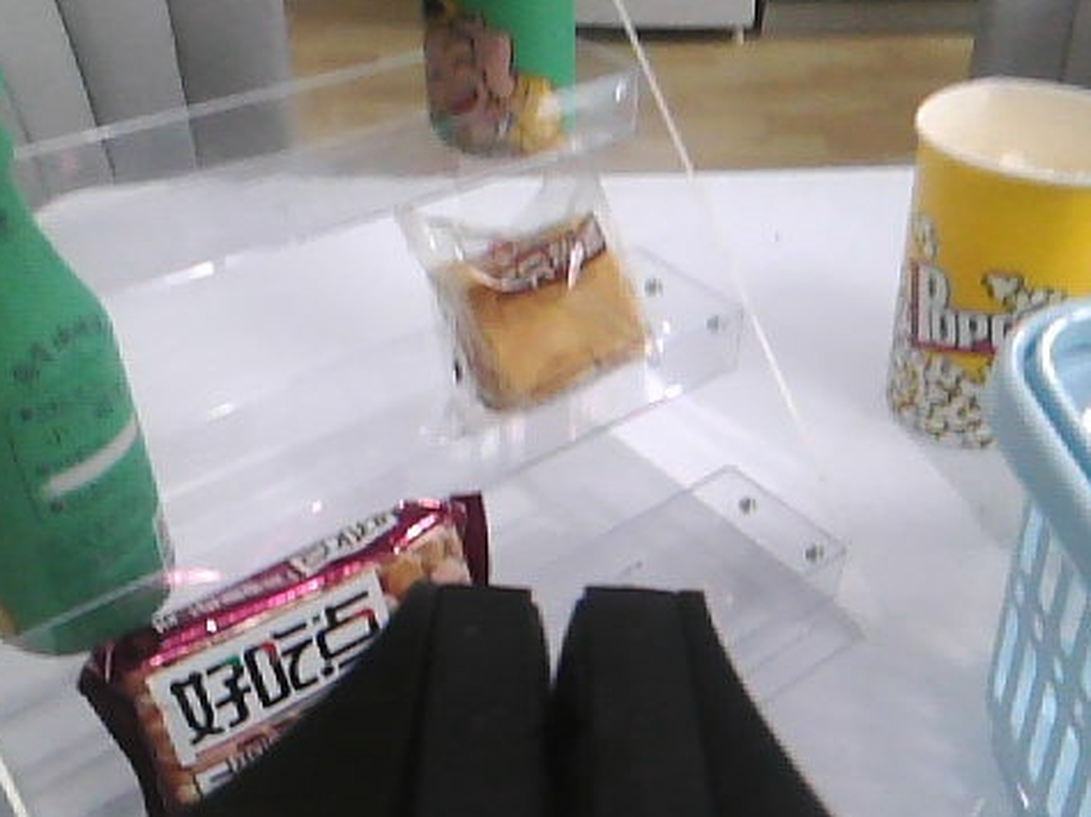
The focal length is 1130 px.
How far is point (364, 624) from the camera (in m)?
0.387
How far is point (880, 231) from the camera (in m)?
0.835
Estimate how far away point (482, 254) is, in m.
0.457
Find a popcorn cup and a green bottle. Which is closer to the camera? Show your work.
Popcorn cup: pixel (1071, 180), depth ≈ 50.9 cm
Green bottle: pixel (1, 376), depth ≈ 31.7 cm
Compare the depths: 31.7 < 50.9
Closer to the camera: green bottle
